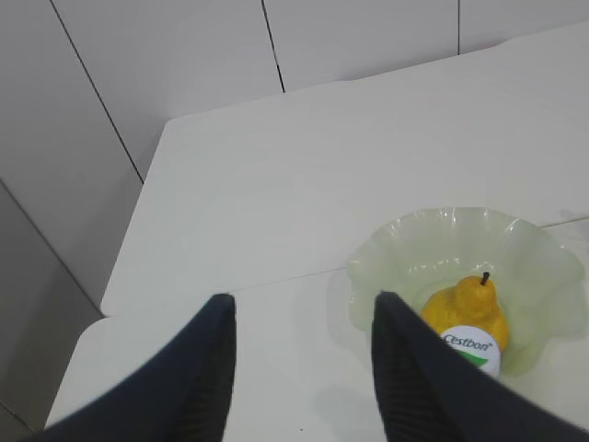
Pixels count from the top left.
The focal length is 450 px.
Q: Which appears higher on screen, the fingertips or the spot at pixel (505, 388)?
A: the fingertips
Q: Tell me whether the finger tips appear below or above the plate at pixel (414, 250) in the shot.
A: below
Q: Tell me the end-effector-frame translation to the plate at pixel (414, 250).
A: right: 0.132 m, down: 0.159 m, forward: 0.365 m
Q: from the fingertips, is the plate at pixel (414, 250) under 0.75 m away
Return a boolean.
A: true
